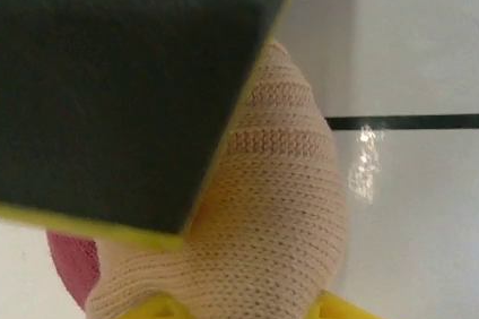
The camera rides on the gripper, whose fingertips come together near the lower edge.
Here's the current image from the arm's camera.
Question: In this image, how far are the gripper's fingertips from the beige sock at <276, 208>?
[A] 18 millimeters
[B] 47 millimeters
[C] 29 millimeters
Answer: [C]

